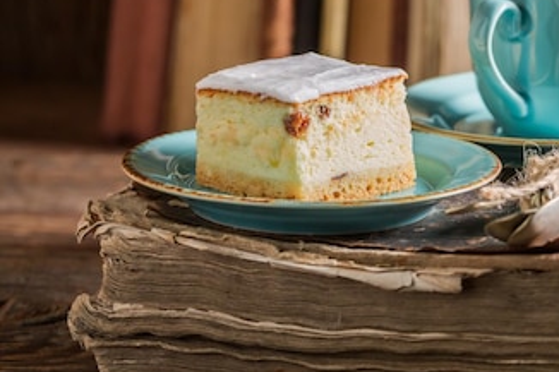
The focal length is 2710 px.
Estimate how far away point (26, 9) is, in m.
1.681
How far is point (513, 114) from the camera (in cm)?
119.5
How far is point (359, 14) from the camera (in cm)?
150.0
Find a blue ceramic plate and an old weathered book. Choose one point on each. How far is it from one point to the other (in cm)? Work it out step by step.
Blue ceramic plate: at (312, 216), depth ≈ 108.5 cm
Old weathered book: at (474, 290), depth ≈ 108.6 cm
Offset in the image plane ≈ 7.1 cm
Depth offset = 108.6 − 108.5 = 0.1 cm
Straight-line distance = √(offset in the image plane² + depth offset²) = √(7.1² + 0.1²) = 7.1 cm
